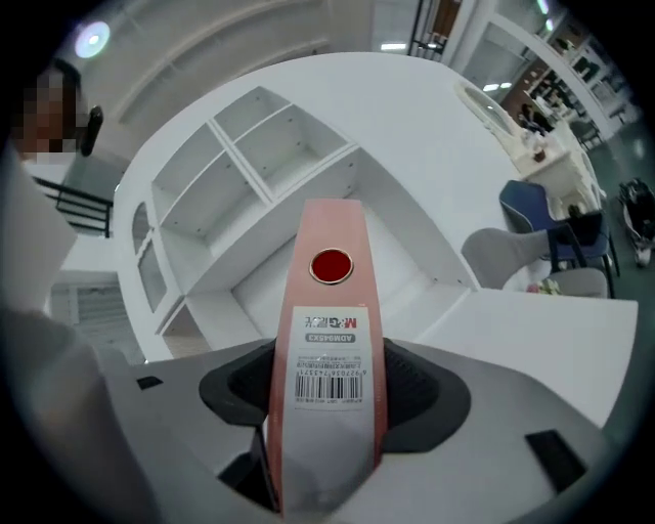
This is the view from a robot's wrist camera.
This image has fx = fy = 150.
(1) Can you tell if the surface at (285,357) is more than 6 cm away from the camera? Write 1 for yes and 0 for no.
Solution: 1
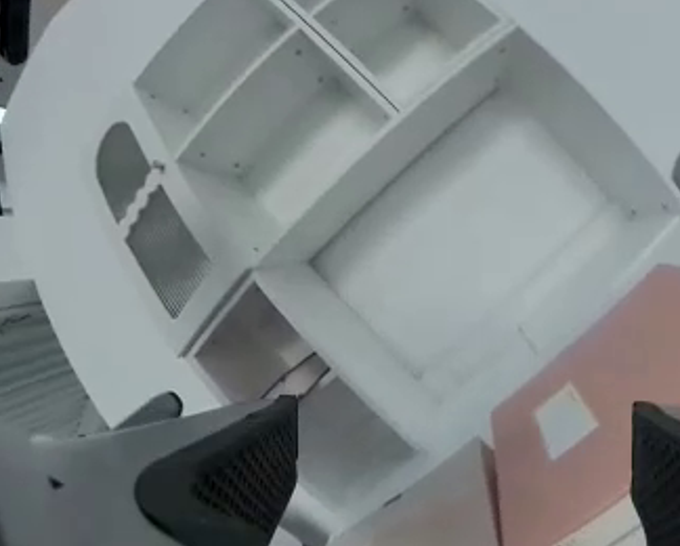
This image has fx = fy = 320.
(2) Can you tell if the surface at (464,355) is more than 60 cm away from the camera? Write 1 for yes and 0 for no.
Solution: 1
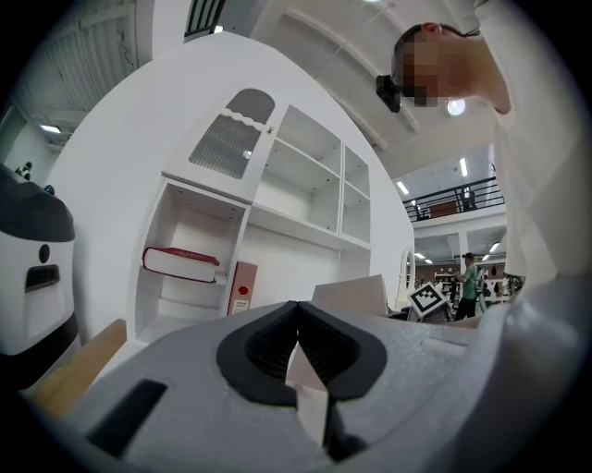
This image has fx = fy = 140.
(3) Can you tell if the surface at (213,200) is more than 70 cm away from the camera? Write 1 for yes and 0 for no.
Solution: 0
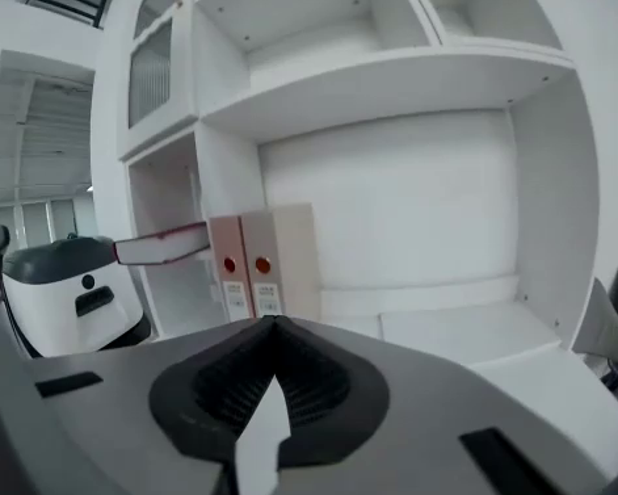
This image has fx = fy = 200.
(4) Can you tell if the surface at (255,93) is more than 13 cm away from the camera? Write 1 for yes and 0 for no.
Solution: 1
